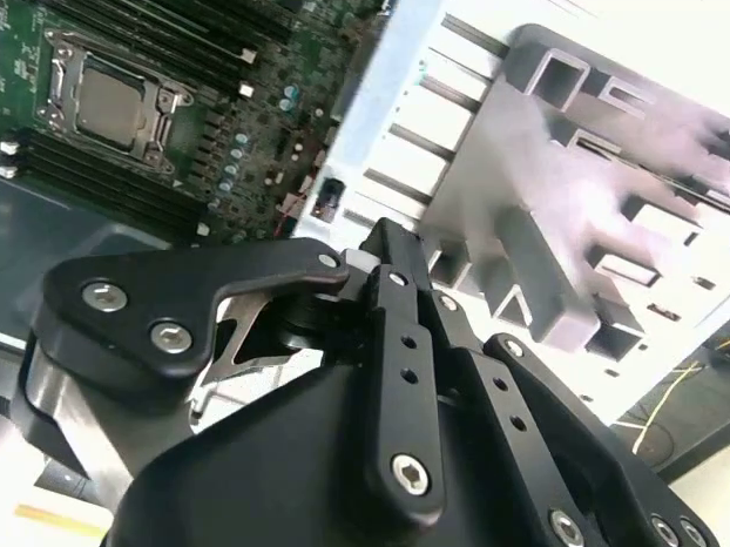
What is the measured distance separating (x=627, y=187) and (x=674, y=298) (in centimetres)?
13.1

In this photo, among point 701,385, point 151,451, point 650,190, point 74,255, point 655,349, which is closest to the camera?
point 151,451

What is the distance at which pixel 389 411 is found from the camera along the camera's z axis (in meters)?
0.076

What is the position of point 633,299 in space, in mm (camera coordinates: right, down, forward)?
(234, 23, 406)

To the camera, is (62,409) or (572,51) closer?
(62,409)

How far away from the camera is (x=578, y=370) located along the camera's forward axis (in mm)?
462

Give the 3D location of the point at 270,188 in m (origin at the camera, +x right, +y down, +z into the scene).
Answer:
(-0.072, -0.065, 0.356)

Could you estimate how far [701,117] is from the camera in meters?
0.325

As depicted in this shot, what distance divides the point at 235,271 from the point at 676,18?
1.136 feet

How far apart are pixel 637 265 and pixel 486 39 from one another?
0.219 metres

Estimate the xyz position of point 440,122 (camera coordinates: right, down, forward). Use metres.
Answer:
(0.056, -0.111, 0.341)

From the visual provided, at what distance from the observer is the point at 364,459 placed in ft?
0.218

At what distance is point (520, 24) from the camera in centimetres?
30.4

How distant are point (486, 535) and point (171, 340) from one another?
2.25 inches

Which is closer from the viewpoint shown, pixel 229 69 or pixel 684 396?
pixel 229 69

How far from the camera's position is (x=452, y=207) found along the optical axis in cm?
37.0

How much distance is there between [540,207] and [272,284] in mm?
312

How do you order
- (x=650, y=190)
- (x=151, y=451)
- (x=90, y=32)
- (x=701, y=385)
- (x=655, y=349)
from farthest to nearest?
(x=701, y=385), (x=655, y=349), (x=650, y=190), (x=90, y=32), (x=151, y=451)

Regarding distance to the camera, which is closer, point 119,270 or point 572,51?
point 119,270

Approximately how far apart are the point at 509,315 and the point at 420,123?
170 mm

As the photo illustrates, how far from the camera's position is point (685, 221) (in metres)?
0.355

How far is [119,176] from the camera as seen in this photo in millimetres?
355

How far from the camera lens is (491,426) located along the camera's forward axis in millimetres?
85
